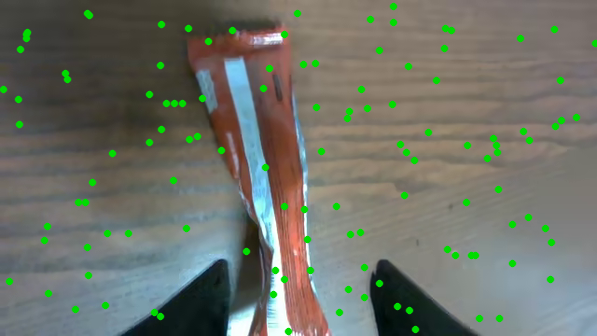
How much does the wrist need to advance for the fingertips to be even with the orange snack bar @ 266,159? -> 6.4 cm.
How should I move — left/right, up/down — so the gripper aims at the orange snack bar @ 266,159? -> 1.6 cm to the left / 1.1 cm up.
